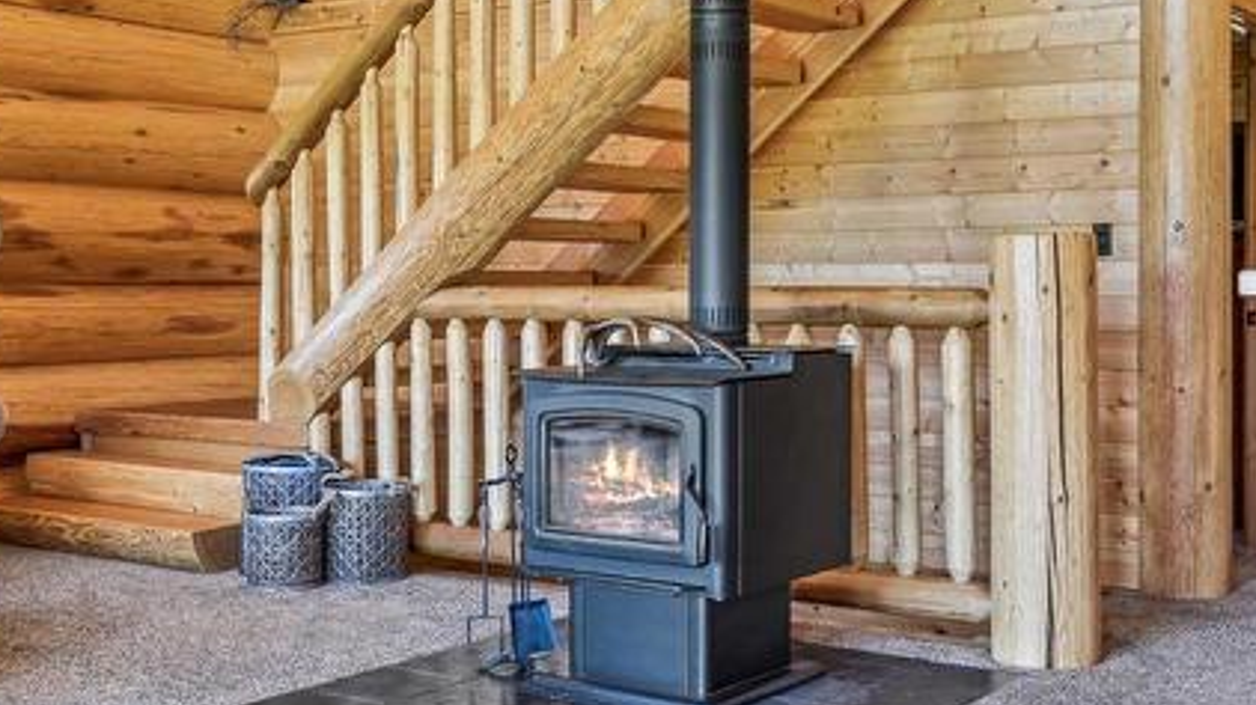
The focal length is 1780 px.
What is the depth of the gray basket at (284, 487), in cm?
555.9
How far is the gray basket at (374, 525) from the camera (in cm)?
550.0
